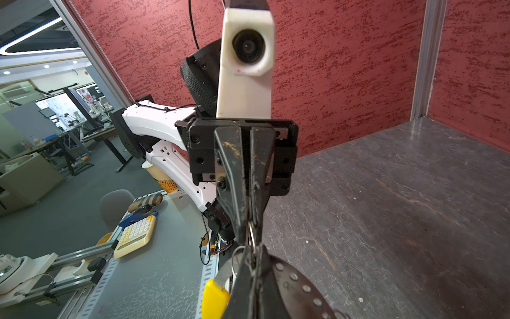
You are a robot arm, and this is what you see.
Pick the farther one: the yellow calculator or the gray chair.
the gray chair

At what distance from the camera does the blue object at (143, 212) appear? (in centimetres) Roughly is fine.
71 cm

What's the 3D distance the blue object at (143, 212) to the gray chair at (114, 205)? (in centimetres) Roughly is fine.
44 cm

